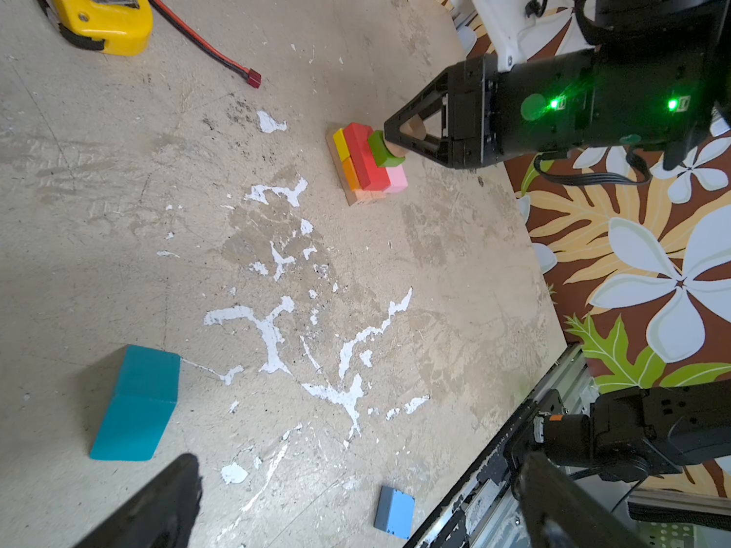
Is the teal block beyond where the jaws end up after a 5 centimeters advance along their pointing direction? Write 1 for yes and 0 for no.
1
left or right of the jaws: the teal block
left
